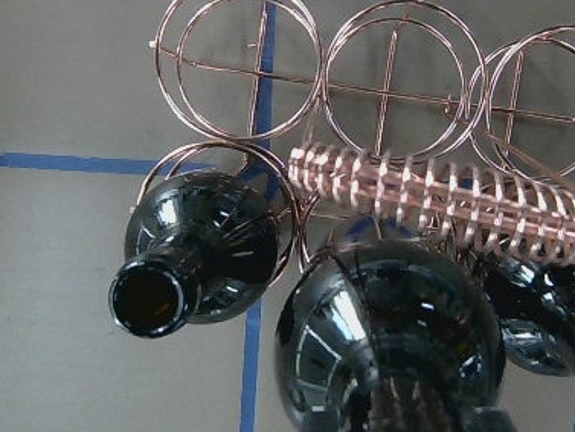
### In the actual world, point [106, 142] is how far from point [234, 60]? Report lengths in centimeters.
approx. 10.3 cm

### Determine whether point [43, 243] is positioned at a distance of less than 70 cm from the camera.
yes

### Give the depth of point [319, 295] relative to the camera. Report lengths in centimeters.
approx. 21.2 cm

### Point [106, 142]: more than 110 cm from the lens or not?
no

